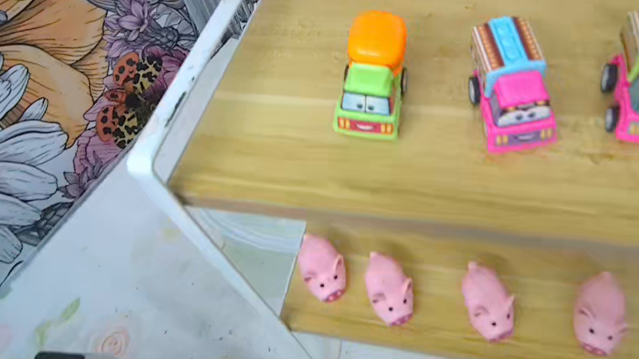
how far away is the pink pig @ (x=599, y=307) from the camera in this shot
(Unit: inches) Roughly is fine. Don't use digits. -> Twelve inches.
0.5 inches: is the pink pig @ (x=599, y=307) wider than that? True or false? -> True.
